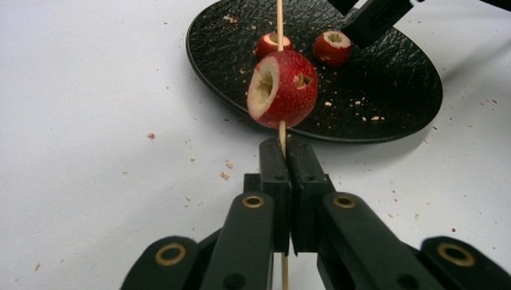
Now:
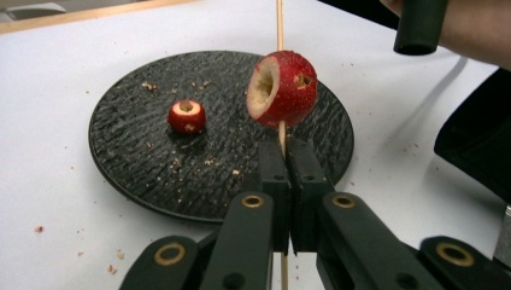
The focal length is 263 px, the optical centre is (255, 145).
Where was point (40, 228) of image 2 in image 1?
[152, 135]
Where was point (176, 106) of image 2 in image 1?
[266, 37]
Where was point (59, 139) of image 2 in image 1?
[149, 62]
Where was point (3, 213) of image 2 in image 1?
[115, 119]
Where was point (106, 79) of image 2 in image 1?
[180, 13]
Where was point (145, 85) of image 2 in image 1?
[227, 18]
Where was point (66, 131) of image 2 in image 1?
[154, 55]
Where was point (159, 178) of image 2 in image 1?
hidden
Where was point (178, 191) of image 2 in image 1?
hidden
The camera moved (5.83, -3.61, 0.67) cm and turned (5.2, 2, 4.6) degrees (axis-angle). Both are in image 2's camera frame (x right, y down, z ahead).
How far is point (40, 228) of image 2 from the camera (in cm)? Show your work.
In image 1: (152, 135)
Lens distortion: small
Corrected for the turn = (152, 135) rotated by (-5.2, -2, -4.6) degrees = (142, 168)
Disparity in x = 142 − 40 = 102 px
Pixels from centre = 142 − 255 = -113 px
Depth = (focal length × move right − pixels from centre × move ahead) / disparity = (263 × 5.83 − (-113) × 0.67) / 102 = (1533.29 − (-75.71)) / 102 = 1609 / 102 = 15.8 cm
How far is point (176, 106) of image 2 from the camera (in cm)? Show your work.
In image 1: (266, 37)
Lens distortion: small
Corrected for the turn = (266, 37) rotated by (-5.2, -2, -4.6) degrees = (249, 64)
Disparity in x = 249 − 176 = 73 px
Pixels from centre = 249 − 255 = -6 px
Depth = (focal length × move right − pixels from centre × move ahead) / disparity = (263 × 5.83 − (-6) × 0.67) / 73 = (1533.29 − (-4.02)) / 73 = 1537.31 / 73 = 21.1 cm
